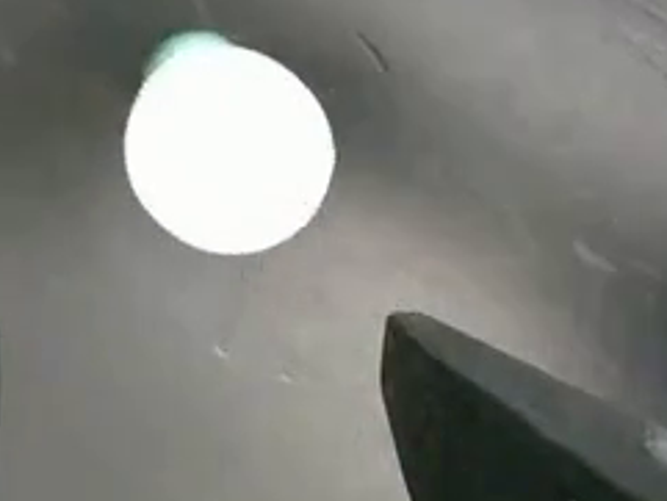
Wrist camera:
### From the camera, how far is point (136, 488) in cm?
20.7 centimetres

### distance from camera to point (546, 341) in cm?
21.2 centimetres

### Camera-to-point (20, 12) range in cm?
17.1 centimetres

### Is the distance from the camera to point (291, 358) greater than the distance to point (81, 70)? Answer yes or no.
Yes

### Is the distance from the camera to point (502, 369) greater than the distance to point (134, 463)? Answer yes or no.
No

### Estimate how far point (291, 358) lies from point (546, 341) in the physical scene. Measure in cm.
5.5 centimetres

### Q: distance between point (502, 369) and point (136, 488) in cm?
13.5 centimetres

